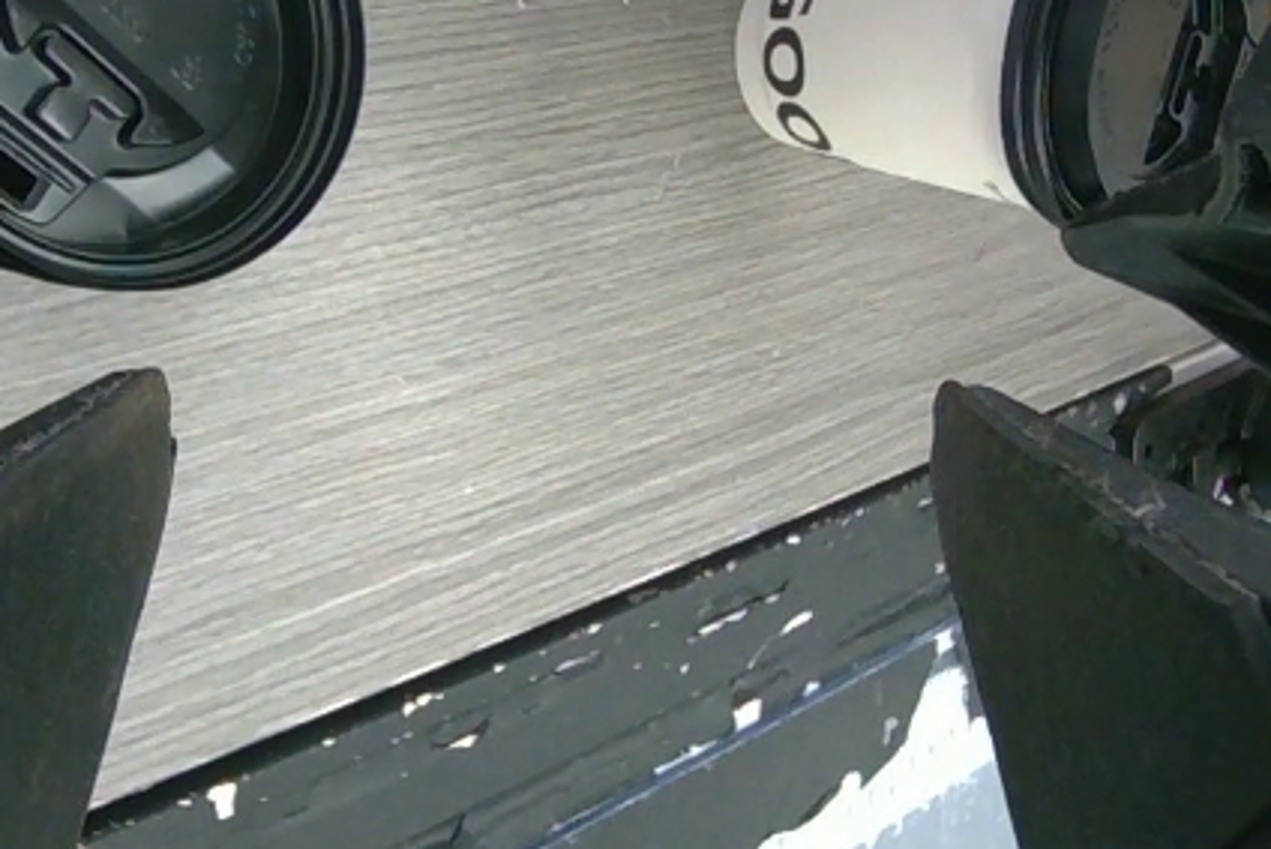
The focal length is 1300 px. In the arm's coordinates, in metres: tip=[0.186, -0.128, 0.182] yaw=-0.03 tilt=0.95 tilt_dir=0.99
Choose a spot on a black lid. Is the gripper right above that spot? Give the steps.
Black lid: at (70, 19)
Going straight down, the gripper lands at: (209, 291)
Error right in the image ≈ -0.021 m
Error up in the image ≈ 0.049 m
Image right, in the arm's axes = (cos(yaw), sin(yaw)) = (cos(-0.03), sin(-0.03)) = (1.000, -0.030)
Image up, in the arm's axes = (-sin(yaw), cos(yaw)) = (0.030, 1.000)
Move = error right * image right + error up * image up = -0.021 * (1.000, -0.030) + 0.049 * (0.030, 1.000) = (-0.020, 0.050) m
Target = tip + move = (0.186, -0.128) + (-0.020, 0.050) = (0.166, -0.078) m
Distance to move = sqrt((-0.020)^2 + 0.050^2) = 0.054 m
Lined up (within 0.02 m)? 0.054 >= 0.02, so no
